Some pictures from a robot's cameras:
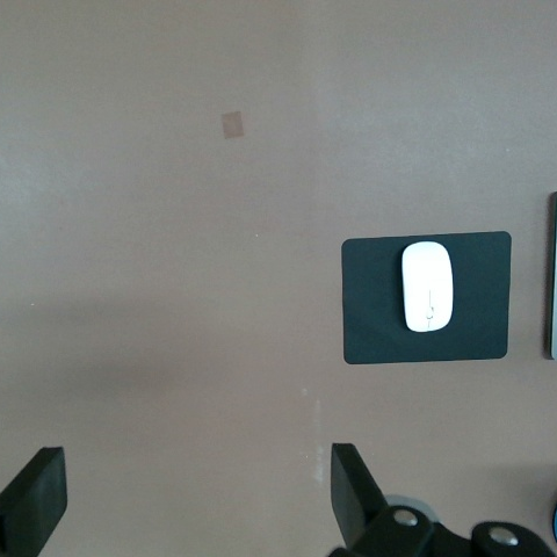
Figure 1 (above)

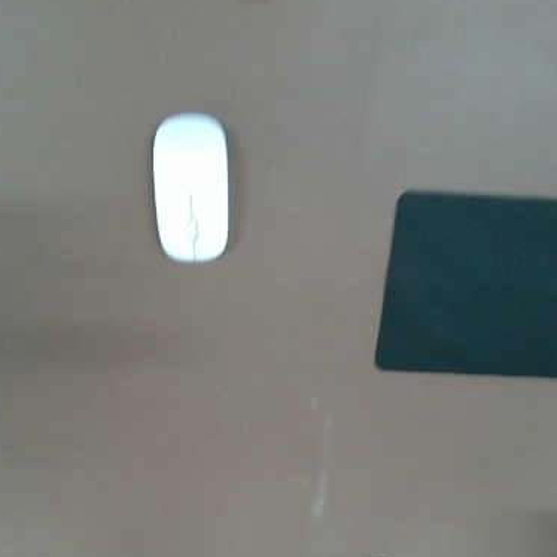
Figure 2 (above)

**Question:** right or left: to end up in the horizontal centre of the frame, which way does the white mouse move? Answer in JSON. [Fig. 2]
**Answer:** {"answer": "right"}

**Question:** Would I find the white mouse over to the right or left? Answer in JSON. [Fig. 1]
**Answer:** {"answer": "right"}

